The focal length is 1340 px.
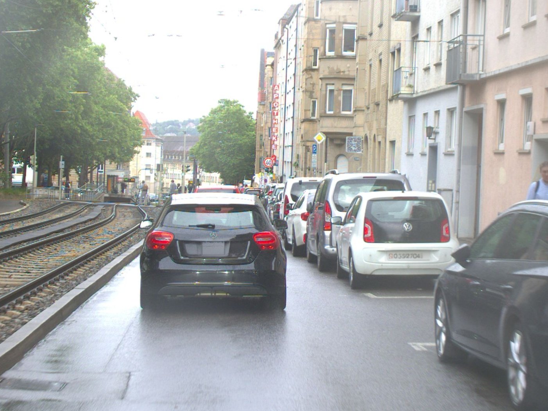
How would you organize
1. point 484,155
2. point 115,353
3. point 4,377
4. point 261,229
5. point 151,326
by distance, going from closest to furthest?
point 4,377 < point 115,353 < point 151,326 < point 261,229 < point 484,155

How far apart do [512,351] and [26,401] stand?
349cm

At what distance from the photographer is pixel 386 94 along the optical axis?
5770cm

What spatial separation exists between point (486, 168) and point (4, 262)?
53.4 feet

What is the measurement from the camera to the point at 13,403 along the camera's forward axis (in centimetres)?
927

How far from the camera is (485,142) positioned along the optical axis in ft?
119

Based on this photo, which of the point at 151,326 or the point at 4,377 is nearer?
the point at 4,377

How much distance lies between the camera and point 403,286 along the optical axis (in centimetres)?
1994

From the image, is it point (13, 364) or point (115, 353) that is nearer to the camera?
point (13, 364)

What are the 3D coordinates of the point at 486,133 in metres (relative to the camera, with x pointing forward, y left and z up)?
(36.09, -5.68, 1.91)

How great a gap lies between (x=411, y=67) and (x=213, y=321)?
3703 cm

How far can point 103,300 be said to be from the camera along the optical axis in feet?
56.3

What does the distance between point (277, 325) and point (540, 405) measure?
19.4 ft

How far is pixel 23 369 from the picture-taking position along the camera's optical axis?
36.4 feet

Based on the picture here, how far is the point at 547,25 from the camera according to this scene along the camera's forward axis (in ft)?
93.8

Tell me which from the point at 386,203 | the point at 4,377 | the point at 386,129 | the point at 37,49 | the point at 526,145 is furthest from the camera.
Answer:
the point at 37,49

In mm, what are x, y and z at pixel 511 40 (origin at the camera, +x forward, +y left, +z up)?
(32109, -5658, 3905)

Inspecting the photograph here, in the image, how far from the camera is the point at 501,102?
33064mm

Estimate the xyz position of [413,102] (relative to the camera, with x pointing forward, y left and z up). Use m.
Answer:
(49.36, -5.11, 3.77)

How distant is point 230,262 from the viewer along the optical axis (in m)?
15.4

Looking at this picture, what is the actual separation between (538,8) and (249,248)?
53.5 feet

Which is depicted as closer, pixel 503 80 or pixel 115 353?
pixel 115 353

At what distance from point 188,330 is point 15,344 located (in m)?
2.64
